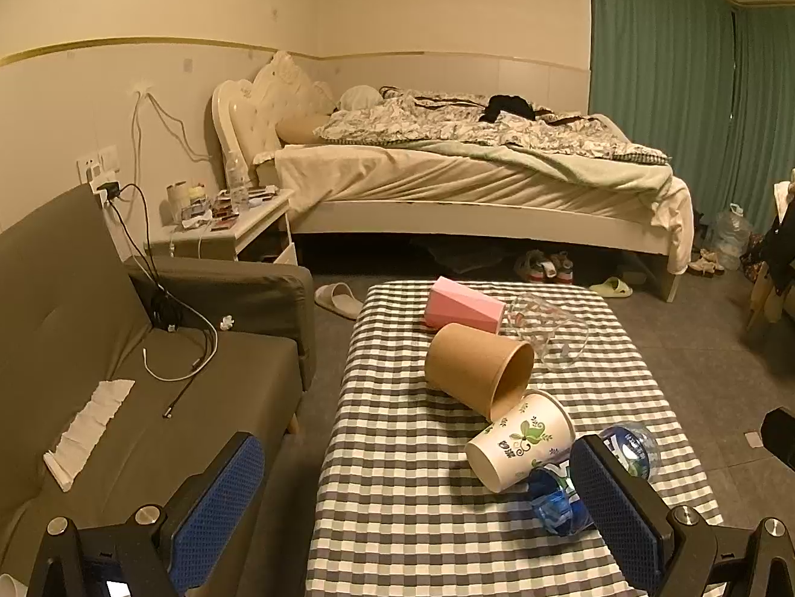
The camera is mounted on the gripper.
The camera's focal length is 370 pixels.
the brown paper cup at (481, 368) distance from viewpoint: 34 centimeters
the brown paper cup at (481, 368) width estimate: 7 centimeters
